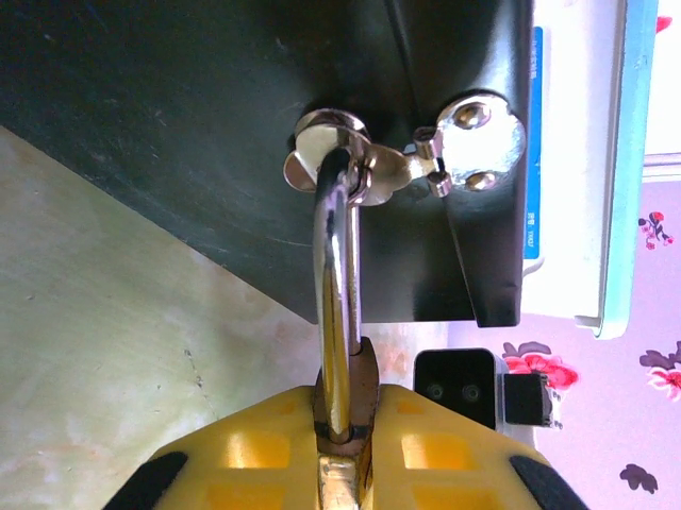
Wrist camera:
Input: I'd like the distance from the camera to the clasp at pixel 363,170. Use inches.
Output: Roughly 2.6 in
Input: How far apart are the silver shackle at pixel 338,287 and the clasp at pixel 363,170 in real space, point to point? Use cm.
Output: Roughly 1.9 cm
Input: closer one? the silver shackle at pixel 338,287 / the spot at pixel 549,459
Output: The silver shackle at pixel 338,287
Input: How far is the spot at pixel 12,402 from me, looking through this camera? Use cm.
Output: Roughly 8.7 cm
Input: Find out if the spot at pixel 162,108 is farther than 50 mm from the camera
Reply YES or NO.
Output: YES
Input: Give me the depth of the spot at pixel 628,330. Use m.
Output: Roughly 0.647 m
